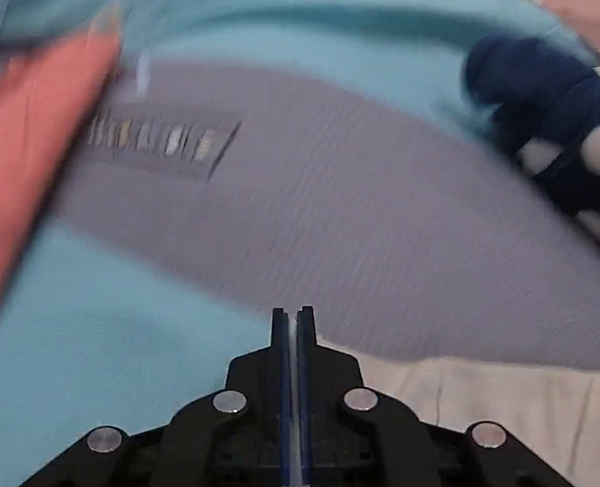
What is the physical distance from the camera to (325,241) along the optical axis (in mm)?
203

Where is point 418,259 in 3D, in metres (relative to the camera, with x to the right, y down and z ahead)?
(0.059, 0.008, 0.200)

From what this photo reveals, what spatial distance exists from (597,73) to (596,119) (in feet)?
0.124

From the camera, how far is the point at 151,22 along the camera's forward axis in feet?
1.114

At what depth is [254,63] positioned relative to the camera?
28.2cm

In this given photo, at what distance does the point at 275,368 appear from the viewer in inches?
3.79

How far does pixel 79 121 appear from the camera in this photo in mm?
284

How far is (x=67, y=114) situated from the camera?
275 millimetres

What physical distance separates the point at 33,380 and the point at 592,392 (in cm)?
30.5

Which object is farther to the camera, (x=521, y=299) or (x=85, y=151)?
(x=85, y=151)

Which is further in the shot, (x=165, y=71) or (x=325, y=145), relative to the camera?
(x=165, y=71)

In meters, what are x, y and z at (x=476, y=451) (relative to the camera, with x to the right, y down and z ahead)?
(0.033, 0.040, 0.065)

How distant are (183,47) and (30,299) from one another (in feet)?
0.785

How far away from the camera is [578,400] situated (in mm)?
153

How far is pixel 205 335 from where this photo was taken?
0.598ft

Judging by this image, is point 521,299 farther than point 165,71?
No

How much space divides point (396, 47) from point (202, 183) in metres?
0.203
